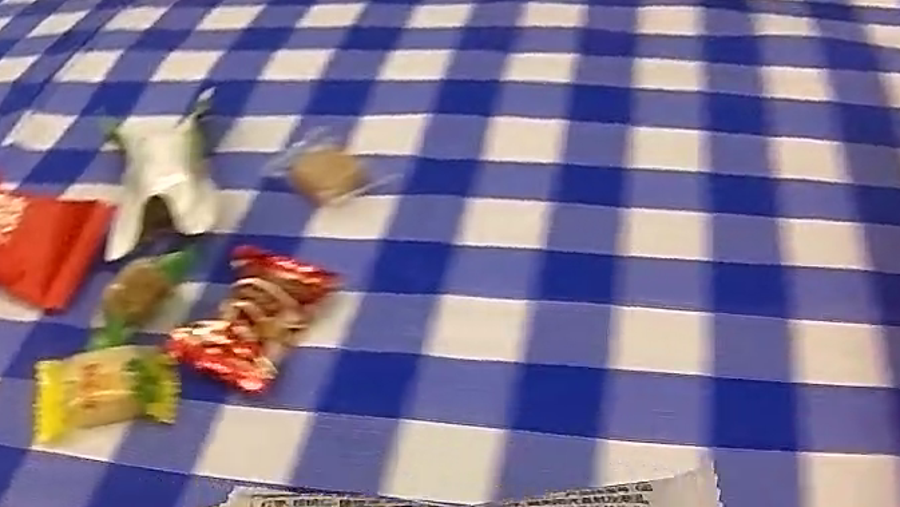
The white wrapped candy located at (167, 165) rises one inch from the tabletop.
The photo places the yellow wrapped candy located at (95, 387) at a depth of eleven inches.
